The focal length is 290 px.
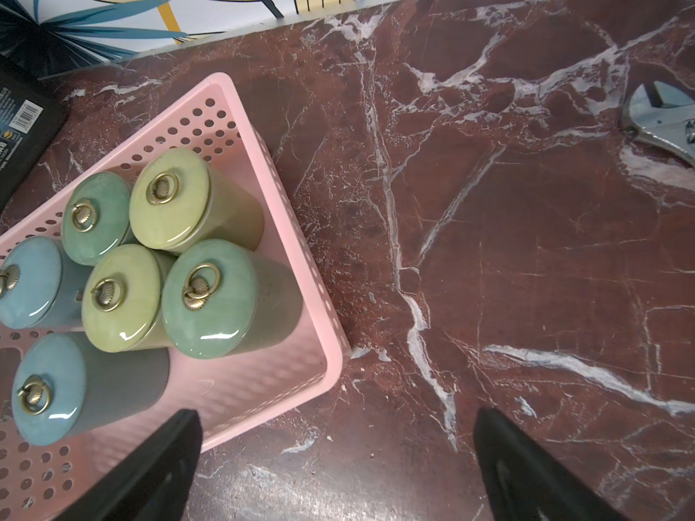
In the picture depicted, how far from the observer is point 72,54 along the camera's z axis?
1.450ft

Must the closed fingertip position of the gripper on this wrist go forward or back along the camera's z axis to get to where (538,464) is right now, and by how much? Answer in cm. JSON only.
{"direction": "back", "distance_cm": 2.4}

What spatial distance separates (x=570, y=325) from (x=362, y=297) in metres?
0.157

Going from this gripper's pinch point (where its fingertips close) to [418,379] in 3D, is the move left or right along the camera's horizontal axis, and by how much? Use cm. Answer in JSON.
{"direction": "right", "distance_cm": 6.0}

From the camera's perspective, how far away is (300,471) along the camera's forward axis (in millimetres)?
251

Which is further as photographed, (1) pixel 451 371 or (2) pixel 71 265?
(2) pixel 71 265

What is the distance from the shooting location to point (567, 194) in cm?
23.9

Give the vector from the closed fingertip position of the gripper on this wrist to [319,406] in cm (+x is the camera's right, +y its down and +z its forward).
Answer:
(-2.2, 7.0, 16.1)

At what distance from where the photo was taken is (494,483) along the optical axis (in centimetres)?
8.8

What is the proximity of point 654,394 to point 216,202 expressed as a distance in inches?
13.25

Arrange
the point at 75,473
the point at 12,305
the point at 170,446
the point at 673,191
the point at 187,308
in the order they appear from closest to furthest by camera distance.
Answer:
the point at 170,446 → the point at 187,308 → the point at 673,191 → the point at 12,305 → the point at 75,473

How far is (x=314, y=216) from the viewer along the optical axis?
29.0cm

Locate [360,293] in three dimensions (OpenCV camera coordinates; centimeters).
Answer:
(1.1, 2.7, 26.6)

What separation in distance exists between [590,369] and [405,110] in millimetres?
249

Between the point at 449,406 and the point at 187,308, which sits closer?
the point at 187,308

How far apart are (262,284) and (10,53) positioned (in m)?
0.615

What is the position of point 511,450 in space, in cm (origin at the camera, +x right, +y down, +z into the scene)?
(4.3, 4.6, 7.9)

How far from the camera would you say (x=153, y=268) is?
22.3 centimetres

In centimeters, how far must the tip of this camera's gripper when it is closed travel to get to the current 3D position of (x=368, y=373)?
16.3

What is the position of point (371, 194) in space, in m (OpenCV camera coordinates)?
(0.022, -0.059, 0.279)

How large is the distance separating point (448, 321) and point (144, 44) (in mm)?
546

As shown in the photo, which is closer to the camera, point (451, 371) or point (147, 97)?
point (451, 371)

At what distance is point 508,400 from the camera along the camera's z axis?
0.224 metres

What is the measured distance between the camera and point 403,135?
11.08 inches

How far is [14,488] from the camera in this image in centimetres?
25.3

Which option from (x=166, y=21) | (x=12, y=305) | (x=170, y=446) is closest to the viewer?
(x=170, y=446)

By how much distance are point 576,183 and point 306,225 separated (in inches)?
9.02
